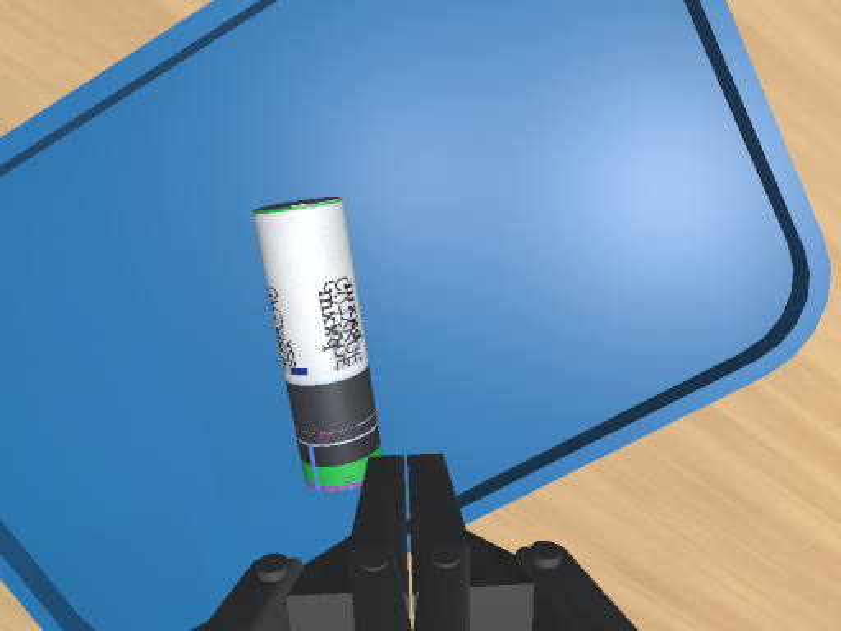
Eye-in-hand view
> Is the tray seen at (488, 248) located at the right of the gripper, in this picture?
yes
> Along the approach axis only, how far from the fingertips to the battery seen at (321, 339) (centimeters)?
2.5 centimeters
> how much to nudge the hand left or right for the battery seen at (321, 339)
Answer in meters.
0.019 meters left
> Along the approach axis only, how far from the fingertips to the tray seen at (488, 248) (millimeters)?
45 millimeters
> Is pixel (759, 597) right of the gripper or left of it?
right
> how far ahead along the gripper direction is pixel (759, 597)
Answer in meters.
0.039 meters
